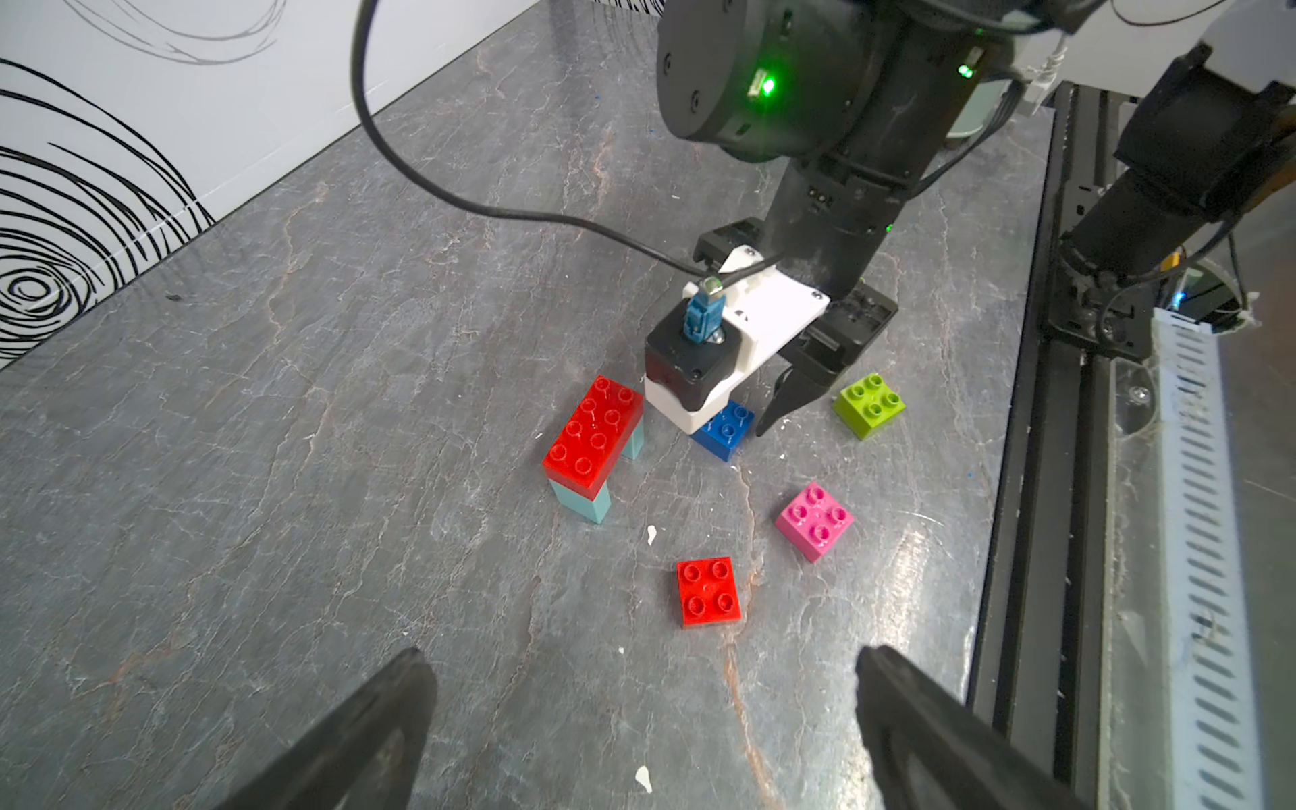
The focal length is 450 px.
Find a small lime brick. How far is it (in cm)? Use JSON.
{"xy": [869, 406], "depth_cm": 30.6}
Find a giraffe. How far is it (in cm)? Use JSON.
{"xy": [592, 434], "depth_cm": 26.2}
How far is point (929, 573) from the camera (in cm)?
27.5
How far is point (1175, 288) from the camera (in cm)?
38.6
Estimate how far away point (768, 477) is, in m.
0.307
